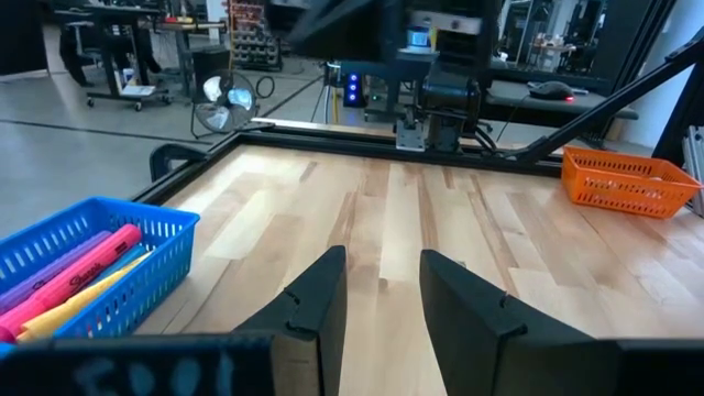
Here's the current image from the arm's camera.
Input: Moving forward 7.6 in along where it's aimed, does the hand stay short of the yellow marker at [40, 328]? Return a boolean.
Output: False
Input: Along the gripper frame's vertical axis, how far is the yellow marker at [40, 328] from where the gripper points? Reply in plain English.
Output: Move the gripper 3.9 in down.
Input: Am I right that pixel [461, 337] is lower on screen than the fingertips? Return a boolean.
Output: True.
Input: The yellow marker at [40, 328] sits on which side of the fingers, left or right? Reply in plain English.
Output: Left, judging by the image.
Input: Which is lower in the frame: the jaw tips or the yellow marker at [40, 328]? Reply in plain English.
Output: In the frame, the yellow marker at [40, 328] appears lower than the jaw tips.
